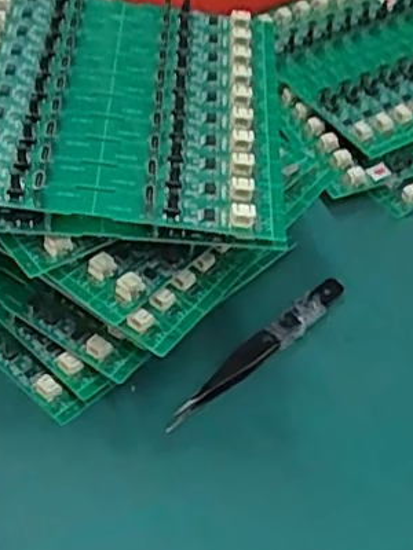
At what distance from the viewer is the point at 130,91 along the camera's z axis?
322 mm

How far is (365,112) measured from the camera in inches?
17.69

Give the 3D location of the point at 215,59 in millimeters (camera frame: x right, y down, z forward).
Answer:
(3, -91, 347)

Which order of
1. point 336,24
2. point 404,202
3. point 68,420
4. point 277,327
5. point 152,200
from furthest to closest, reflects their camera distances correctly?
point 336,24, point 404,202, point 277,327, point 68,420, point 152,200

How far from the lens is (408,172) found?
43.5 centimetres

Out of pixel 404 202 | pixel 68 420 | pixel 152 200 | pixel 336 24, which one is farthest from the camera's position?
pixel 336 24

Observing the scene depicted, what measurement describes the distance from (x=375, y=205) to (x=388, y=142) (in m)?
0.036

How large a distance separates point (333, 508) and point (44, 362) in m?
0.130

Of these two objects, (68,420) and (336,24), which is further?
(336,24)

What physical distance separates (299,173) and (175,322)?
10.1 cm

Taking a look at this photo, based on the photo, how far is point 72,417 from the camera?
307 millimetres

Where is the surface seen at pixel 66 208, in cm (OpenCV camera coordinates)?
(-4.9, -2.3, 27.3)

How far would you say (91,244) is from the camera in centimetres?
28.8

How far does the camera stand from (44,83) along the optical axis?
0.310 meters

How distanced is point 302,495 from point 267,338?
73mm

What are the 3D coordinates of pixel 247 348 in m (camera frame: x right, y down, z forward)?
(0.017, 0.032, 0.337)

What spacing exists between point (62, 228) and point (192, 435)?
100 mm

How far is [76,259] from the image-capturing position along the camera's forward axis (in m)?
0.288

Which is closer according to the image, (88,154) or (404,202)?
(88,154)

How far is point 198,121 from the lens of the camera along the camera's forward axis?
0.317 meters

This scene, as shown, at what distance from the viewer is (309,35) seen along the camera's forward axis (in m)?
0.487

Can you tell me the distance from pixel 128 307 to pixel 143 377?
0.050 meters

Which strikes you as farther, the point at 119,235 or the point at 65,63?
the point at 65,63
